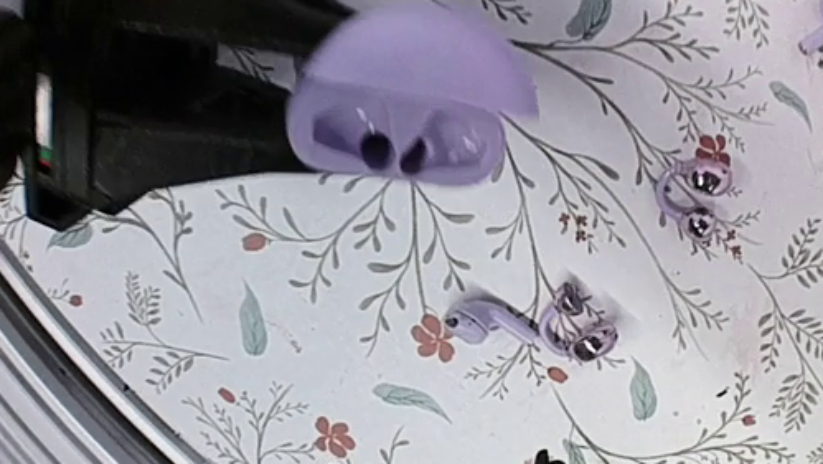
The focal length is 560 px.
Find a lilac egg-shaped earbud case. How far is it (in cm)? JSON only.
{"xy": [401, 96], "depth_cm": 11.2}
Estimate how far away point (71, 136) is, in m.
0.12
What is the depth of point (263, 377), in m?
0.22
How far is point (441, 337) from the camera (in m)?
0.20
